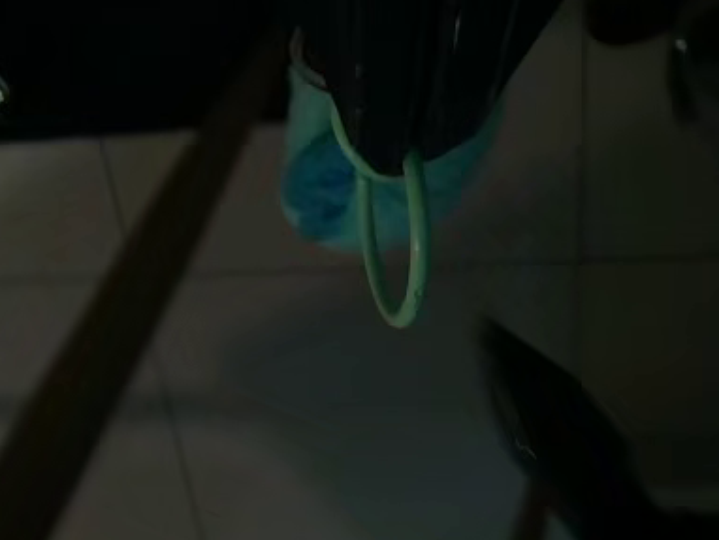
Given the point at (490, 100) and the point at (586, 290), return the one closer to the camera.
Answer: Should be the point at (490, 100).
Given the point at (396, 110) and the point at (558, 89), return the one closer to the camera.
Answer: Should be the point at (396, 110).
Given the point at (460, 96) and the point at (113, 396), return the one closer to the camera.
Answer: Should be the point at (460, 96).
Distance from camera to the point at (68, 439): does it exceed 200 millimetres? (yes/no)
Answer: yes
